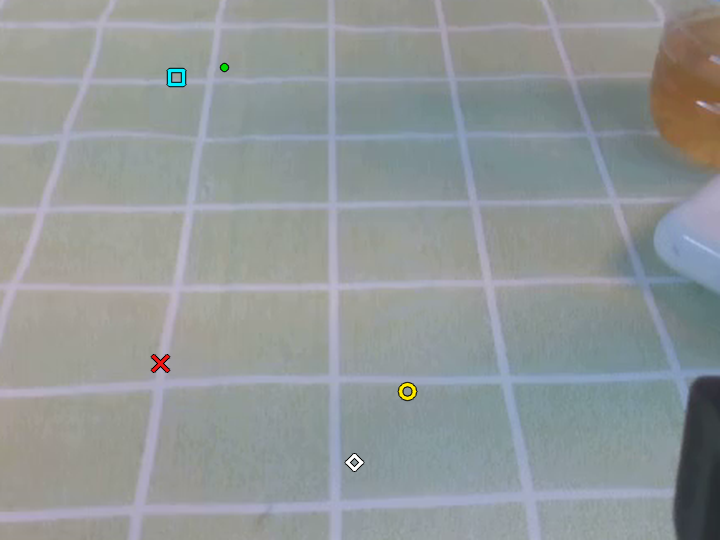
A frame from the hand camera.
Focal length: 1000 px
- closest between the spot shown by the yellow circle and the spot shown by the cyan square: The spot shown by the yellow circle
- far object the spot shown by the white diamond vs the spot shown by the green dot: The spot shown by the green dot
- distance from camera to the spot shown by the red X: 11 in
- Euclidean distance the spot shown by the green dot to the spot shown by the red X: 6 in
